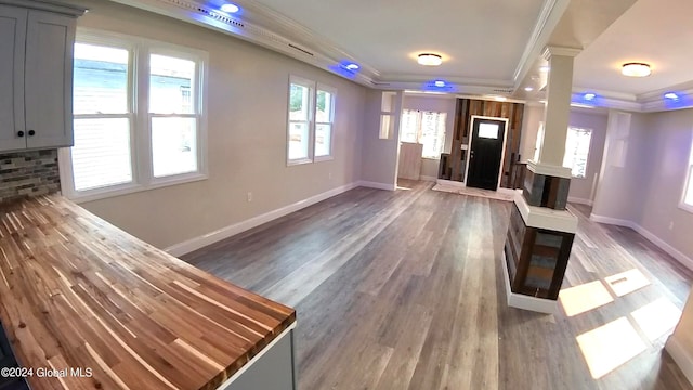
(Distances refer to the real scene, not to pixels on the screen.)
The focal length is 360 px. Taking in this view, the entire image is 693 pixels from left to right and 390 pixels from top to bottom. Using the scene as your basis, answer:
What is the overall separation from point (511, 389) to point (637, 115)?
6.74 metres

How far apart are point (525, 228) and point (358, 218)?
3119mm

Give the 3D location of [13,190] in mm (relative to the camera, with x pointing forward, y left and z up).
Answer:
(2232, 2056, 30)

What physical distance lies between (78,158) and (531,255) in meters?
3.91

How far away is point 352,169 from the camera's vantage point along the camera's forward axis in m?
8.52

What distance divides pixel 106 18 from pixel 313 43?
8.09ft

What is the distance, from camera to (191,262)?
375 cm

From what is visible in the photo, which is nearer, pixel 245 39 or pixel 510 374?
pixel 510 374

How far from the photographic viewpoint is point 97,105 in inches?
119

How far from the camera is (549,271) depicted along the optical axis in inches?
127

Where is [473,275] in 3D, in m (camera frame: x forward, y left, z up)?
(3.96, -1.39, -0.88)

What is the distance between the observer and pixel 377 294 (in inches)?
133

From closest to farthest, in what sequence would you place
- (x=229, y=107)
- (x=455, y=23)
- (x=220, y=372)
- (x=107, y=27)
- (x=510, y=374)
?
(x=220, y=372), (x=510, y=374), (x=107, y=27), (x=455, y=23), (x=229, y=107)

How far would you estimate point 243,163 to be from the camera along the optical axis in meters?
4.68

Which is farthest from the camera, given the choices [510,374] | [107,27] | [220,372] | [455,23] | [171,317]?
[455,23]

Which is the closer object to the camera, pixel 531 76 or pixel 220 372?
pixel 220 372

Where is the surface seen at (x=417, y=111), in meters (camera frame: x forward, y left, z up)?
(10.64, -2.09, 2.47)

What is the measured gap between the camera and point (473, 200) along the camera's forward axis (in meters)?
8.20

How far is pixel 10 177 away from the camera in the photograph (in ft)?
7.23

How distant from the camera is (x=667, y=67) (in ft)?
13.5

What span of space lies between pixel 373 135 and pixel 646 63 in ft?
17.8

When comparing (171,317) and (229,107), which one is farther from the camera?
(229,107)

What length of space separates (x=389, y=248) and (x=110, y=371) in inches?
156
